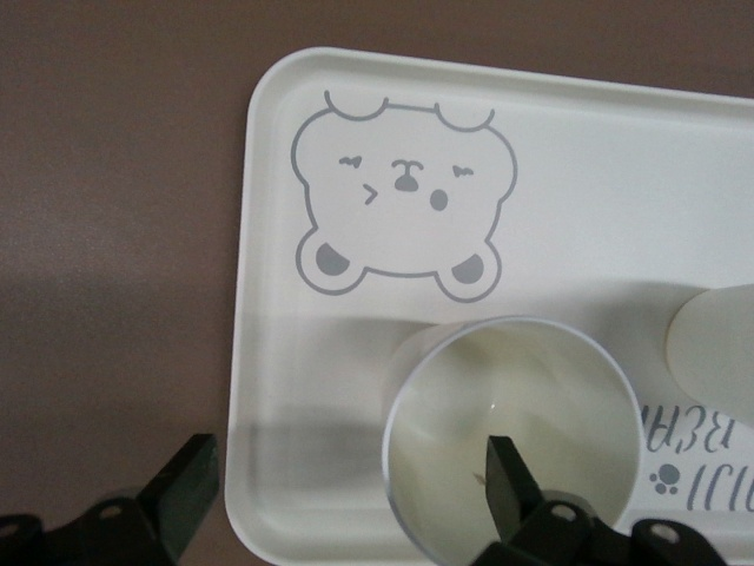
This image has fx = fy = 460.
> With respect to the gripper, is the cream bear tray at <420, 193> located on the left or on the right?
right
> Please give the horizontal and the vertical move that line up the jaws with the cup at <710, 333>.
right 6.0 inches / up 1.6 inches
> I'd like to know the vertical offset, gripper frame, from my fingers' line to the cream bear tray.
up 4.0 inches
> Teleop check — nudging the hand 2.4 inches forward, would it still be short of the cup at <710, 333>? Yes or no?
no
> How far ahead of the fingertips is the cream bear tray, measured along the gripper's pointing direction?
~2.1 inches
